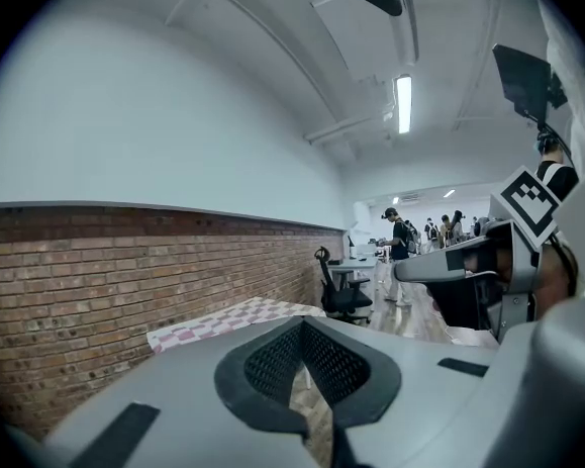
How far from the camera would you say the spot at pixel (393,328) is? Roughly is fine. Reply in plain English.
The camera is separated from the spot at pixel (393,328) by 5 ft.

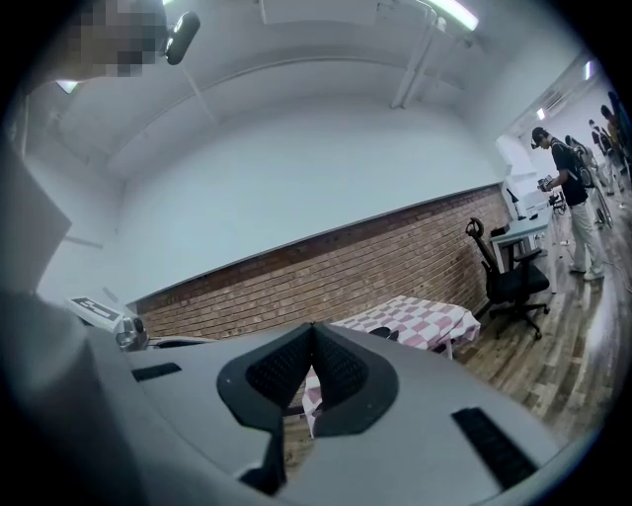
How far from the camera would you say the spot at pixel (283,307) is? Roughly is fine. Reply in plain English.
The camera is separated from the spot at pixel (283,307) by 4 ft.

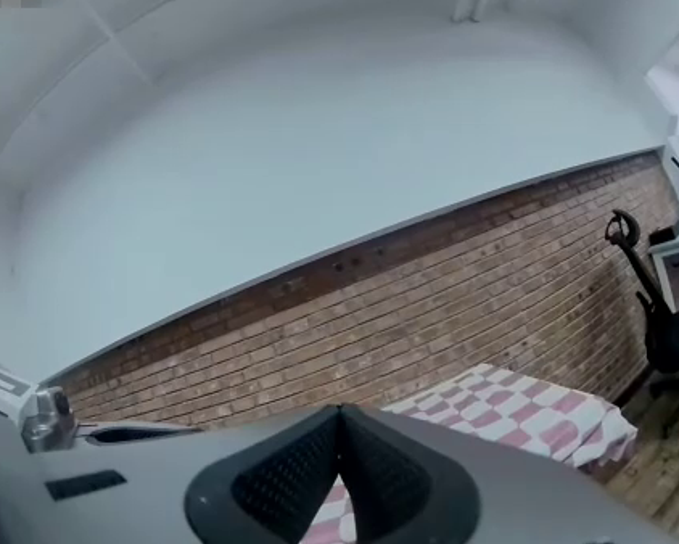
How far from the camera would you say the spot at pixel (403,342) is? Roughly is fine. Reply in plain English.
The camera is separated from the spot at pixel (403,342) by 3 ft.

